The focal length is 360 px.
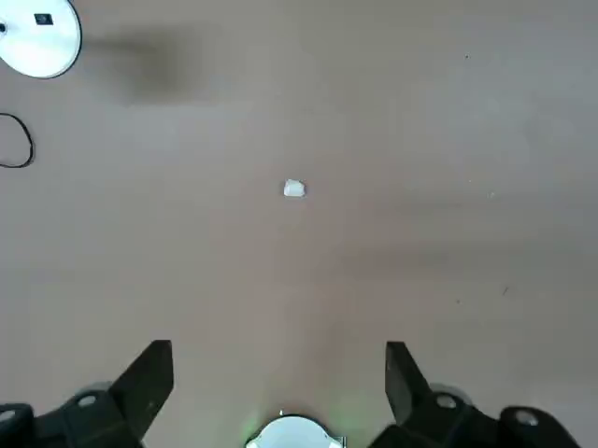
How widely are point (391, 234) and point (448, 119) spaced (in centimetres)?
20.9

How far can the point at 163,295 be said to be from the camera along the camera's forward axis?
65.9 centimetres

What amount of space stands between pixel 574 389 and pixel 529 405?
0.09 metres

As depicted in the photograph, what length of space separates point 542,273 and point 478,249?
122 millimetres

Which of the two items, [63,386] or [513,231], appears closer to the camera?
[513,231]

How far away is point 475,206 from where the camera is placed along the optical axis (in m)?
0.61

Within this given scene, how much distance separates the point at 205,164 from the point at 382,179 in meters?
0.30

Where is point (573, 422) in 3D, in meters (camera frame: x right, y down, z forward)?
(0.520, 0.369, 0.688)

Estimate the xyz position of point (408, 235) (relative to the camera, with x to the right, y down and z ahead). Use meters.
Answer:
(0.185, 0.011, 0.621)

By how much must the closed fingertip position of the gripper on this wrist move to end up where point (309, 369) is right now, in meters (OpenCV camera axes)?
(0.025, 0.213, 0.525)

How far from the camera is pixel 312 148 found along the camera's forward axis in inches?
23.42

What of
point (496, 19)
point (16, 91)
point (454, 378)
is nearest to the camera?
point (496, 19)

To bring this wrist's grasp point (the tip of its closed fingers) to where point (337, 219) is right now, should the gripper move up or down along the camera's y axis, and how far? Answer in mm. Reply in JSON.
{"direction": "up", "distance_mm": 67}

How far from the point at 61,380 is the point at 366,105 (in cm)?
77.0

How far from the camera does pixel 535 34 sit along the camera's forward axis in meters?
0.55

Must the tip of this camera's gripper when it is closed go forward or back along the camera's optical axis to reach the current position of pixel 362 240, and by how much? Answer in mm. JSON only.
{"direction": "forward", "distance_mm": 469}

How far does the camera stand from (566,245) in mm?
616

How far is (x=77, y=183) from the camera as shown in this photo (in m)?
0.62

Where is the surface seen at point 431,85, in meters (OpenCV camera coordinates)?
(0.206, -0.227, 0.569)

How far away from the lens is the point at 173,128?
0.59 meters

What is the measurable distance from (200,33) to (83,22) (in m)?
0.19

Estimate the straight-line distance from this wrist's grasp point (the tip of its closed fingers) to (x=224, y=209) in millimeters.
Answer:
488

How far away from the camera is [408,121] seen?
58.1 cm

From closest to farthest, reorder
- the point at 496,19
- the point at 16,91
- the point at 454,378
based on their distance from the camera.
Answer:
the point at 496,19, the point at 16,91, the point at 454,378

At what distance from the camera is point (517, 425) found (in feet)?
0.28

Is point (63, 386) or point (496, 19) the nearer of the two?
point (496, 19)

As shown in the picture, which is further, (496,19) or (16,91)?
(16,91)
